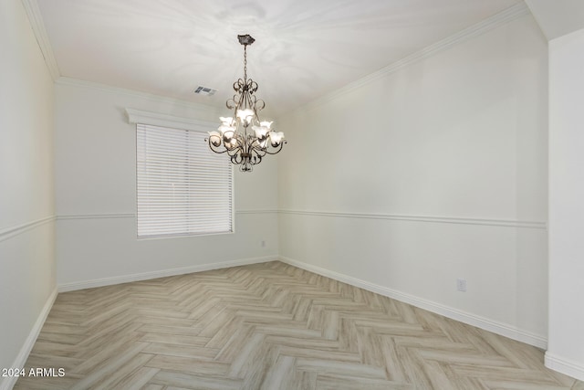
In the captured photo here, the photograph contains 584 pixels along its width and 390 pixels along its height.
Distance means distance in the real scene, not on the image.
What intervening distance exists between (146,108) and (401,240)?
3.98 meters

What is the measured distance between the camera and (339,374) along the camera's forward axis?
1954 mm

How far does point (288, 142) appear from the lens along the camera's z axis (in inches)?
205

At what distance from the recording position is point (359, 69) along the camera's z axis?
3541mm

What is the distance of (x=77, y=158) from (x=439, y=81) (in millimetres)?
4449

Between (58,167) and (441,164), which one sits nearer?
(441,164)

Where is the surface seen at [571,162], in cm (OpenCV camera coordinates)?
(188, -22, 197)

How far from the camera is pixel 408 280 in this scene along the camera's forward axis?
3.27 metres

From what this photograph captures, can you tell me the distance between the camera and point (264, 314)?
2.97 meters

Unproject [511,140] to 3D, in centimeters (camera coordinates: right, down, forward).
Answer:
(185, -46, 246)

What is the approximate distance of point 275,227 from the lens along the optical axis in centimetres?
549

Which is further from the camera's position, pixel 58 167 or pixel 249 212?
pixel 249 212

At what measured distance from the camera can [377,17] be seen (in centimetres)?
255

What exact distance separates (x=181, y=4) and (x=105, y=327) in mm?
2887

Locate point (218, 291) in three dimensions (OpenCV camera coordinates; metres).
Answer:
(-0.93, 1.22, 3.69)

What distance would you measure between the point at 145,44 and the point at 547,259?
4.05 metres

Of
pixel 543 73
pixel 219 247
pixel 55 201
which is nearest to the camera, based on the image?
pixel 543 73

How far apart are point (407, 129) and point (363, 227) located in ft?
4.38

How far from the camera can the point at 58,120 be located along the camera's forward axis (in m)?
3.70

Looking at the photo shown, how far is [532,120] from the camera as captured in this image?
92.5 inches

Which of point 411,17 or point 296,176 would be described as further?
point 296,176

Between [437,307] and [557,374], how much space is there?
1068 mm

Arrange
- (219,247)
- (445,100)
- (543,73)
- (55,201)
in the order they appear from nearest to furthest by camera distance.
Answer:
1. (543,73)
2. (445,100)
3. (55,201)
4. (219,247)
